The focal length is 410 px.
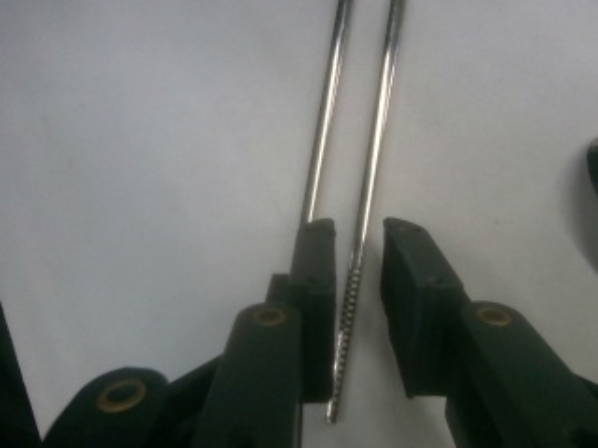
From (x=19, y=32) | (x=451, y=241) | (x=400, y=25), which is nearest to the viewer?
(x=451, y=241)

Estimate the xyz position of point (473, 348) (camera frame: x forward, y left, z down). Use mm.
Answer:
(61, -27, 19)

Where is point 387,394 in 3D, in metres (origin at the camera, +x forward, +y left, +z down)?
(0.107, -0.024, 0.046)

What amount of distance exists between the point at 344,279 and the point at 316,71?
70mm

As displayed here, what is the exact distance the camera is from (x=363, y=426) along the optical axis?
106 mm

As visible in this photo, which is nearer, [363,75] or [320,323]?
[320,323]

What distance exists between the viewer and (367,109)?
130mm

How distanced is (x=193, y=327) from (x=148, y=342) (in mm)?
14

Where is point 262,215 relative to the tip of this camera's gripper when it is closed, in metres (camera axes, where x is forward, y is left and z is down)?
(0.014, 0.026, -0.009)

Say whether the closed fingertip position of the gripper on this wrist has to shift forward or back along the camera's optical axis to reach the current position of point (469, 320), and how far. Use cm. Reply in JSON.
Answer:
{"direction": "back", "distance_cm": 4.6}

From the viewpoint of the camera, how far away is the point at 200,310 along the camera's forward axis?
0.12 metres

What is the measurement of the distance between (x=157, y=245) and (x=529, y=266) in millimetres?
110

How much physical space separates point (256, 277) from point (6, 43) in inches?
5.16

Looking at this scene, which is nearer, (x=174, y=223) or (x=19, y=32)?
(x=174, y=223)

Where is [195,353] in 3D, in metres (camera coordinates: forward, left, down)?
(0.117, 0.029, 0.037)

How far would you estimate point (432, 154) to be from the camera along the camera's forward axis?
0.403 feet

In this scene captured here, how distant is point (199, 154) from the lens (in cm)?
13.4

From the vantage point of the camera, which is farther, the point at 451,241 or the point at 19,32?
the point at 19,32

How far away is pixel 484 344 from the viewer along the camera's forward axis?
6.0cm

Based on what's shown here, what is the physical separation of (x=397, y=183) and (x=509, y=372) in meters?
0.07

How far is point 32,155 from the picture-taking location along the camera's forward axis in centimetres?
14.2

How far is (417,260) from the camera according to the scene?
78 mm

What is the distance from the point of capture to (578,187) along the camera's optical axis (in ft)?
0.37

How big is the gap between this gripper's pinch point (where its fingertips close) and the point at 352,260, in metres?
0.006

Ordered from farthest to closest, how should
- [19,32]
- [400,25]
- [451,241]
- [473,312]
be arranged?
[19,32] > [400,25] > [451,241] > [473,312]

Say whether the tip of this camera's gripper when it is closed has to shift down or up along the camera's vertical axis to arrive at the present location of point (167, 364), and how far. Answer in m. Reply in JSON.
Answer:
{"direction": "down", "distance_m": 0.034}

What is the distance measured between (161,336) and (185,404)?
0.06 m
